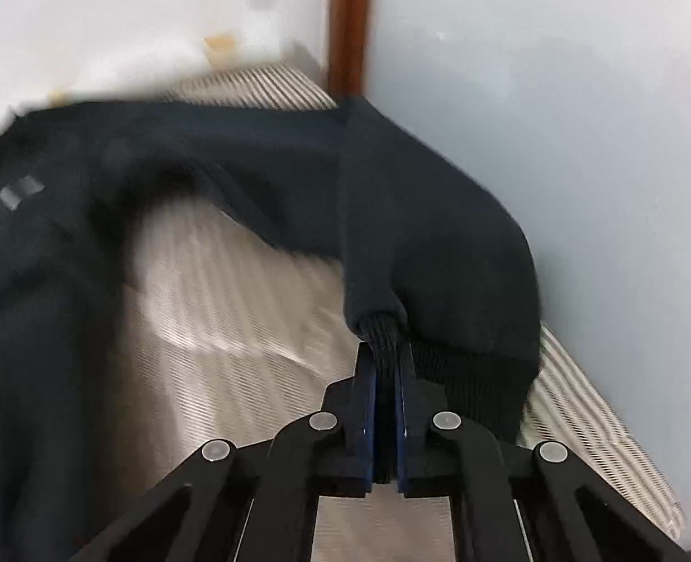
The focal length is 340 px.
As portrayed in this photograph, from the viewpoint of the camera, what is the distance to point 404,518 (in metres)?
0.116

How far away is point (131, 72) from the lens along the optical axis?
35.0 cm

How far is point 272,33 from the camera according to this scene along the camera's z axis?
16.33 inches

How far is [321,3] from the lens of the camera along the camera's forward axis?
0.419m

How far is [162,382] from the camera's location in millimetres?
143

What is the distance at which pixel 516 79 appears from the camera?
0.270 metres

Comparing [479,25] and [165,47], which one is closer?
[479,25]

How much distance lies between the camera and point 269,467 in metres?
0.062

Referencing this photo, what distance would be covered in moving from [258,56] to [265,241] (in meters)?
0.367

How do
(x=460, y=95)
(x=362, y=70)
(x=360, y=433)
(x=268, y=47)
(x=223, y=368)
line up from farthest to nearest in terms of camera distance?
(x=362, y=70)
(x=268, y=47)
(x=460, y=95)
(x=223, y=368)
(x=360, y=433)

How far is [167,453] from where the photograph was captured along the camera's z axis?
123mm

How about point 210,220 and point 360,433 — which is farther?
point 210,220

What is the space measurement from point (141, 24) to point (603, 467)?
2.204 ft

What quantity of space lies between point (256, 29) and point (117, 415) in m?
0.521

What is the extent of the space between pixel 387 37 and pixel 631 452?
0.527m

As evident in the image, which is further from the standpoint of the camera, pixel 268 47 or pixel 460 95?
pixel 268 47

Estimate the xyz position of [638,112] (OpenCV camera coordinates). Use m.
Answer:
(0.231, -0.134, 0.175)

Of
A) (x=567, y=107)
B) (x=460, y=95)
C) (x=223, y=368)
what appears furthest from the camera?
(x=460, y=95)

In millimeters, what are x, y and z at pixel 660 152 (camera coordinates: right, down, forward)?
(244, -100, 170)

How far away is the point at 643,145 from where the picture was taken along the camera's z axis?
18.2cm

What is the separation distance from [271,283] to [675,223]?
304 millimetres

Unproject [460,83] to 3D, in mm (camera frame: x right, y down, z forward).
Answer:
(127, -227, 332)

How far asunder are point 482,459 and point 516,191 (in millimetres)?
331
